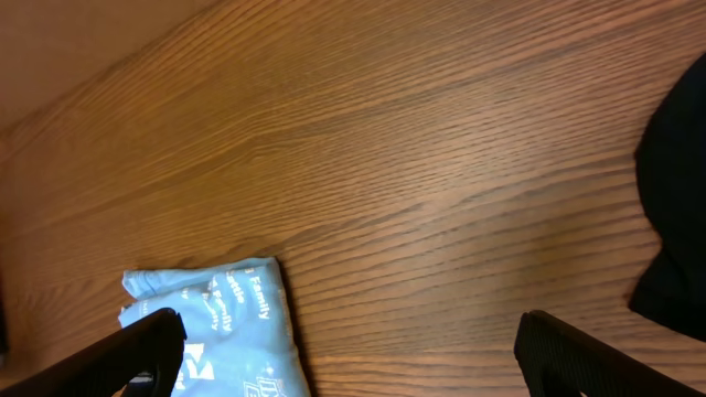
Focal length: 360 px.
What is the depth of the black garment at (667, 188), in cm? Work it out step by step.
Physical size ≈ 15.0 cm
Edge pixels: (667, 95), (667, 326)
Apparent size = 326 − 95 = 231 px
Depth = focal length × physical size / apparent size = 360 × 15.0 / 231 = 23.4 cm
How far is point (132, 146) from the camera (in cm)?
43.3
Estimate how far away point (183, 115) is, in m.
0.40
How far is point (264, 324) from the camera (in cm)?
32.3
